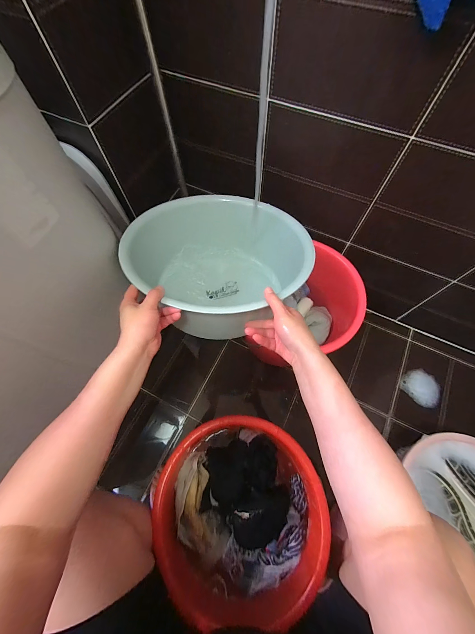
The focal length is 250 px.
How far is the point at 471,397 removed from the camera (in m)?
0.837

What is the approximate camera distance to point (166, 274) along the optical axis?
2.033 ft

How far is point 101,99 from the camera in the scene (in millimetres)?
498

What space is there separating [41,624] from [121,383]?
0.727ft

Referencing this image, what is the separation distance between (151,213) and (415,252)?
0.692 meters

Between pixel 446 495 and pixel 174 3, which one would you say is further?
pixel 446 495

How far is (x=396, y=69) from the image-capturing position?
42.4 cm

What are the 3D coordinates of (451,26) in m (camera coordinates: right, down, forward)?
(0.308, -0.417, 0.355)

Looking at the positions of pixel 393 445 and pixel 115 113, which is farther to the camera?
pixel 393 445

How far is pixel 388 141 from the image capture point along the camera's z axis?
19.73 inches

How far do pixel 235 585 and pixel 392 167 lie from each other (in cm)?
92.4

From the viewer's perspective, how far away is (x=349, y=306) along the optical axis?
708 millimetres

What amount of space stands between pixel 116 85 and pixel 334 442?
76.9cm

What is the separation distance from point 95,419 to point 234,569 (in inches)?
18.62

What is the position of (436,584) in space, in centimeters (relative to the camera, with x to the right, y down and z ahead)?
(17.1, 23.0, 21.3)

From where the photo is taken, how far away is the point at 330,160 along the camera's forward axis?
58.4cm

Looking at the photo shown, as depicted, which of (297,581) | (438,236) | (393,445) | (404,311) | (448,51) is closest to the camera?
(448,51)

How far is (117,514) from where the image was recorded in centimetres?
41.4

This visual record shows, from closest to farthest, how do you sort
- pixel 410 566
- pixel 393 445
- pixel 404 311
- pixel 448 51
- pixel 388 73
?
1. pixel 410 566
2. pixel 448 51
3. pixel 388 73
4. pixel 393 445
5. pixel 404 311

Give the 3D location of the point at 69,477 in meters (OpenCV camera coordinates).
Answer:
(-0.191, 0.183, 0.281)

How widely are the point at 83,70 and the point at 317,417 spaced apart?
710 mm

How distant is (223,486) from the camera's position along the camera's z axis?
0.553 m

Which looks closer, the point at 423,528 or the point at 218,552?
the point at 423,528
